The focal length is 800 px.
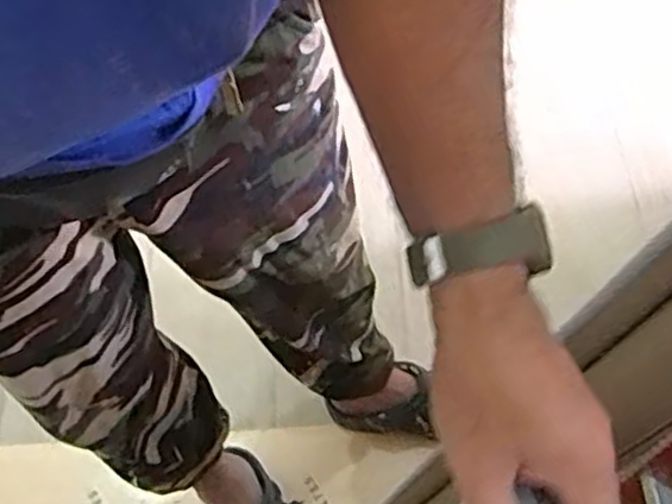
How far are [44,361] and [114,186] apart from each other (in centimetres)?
19.0

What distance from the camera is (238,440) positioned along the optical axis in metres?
1.07

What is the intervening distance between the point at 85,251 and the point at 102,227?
2.4 centimetres

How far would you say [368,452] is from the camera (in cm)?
108.5

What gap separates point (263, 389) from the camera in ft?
3.81

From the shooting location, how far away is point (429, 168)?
0.33m

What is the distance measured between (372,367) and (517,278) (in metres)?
0.69

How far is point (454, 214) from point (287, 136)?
1.081 feet

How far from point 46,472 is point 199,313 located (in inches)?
12.16

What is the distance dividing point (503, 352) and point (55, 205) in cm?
31.3

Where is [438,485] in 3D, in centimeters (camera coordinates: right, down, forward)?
(13.5, 31.0, 103.1)

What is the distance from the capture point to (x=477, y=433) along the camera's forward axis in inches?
12.34

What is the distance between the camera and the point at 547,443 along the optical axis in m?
0.31

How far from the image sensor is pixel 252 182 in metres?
0.65

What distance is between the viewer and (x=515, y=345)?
31.3 cm

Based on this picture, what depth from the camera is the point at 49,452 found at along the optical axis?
3.778 feet

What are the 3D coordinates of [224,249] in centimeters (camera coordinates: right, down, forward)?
(-9.4, 0.0, 68.6)

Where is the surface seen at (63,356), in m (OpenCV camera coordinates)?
(-0.215, 0.084, 0.638)
